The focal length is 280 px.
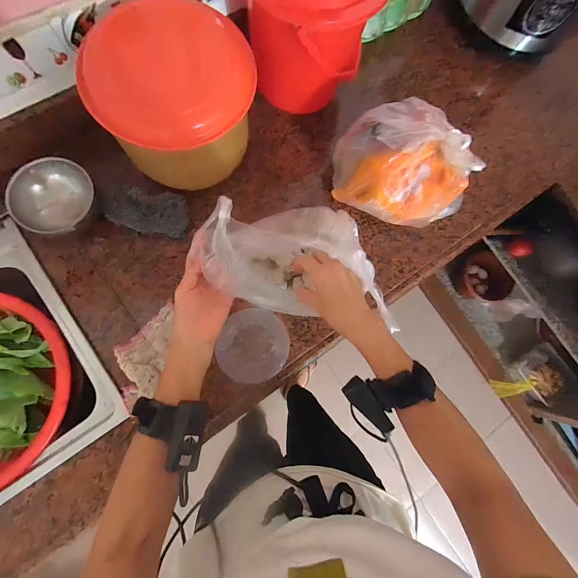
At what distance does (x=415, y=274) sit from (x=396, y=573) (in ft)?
1.479

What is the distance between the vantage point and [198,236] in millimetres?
380

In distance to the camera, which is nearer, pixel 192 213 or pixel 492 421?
pixel 192 213

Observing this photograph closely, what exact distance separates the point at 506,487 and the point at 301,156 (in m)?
0.576

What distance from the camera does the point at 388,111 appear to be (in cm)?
44.8

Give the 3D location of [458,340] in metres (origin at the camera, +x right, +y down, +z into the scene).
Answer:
(0.751, 0.228, 1.252)

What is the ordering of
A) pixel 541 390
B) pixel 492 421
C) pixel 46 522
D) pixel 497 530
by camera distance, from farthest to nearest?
pixel 492 421 > pixel 541 390 > pixel 46 522 > pixel 497 530

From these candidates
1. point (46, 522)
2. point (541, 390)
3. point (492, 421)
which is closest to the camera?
point (46, 522)

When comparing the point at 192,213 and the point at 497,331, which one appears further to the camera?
the point at 497,331

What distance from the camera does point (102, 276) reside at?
1.610 feet

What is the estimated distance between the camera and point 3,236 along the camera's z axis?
477mm

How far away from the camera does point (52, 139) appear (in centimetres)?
49.2

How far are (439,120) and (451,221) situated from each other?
0.738 ft

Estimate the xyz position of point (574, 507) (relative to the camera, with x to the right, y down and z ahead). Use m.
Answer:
(1.168, 0.891, 1.150)

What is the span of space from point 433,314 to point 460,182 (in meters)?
1.025

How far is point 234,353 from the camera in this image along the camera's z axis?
0.503 metres

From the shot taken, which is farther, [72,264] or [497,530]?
[72,264]

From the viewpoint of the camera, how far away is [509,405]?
3.787 feet

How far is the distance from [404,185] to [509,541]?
0.443m

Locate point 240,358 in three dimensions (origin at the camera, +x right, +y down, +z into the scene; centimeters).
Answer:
(-8.7, 12.4, 50.4)

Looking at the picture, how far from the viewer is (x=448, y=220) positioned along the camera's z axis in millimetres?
576

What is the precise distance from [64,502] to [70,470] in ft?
0.154

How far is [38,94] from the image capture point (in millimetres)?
432
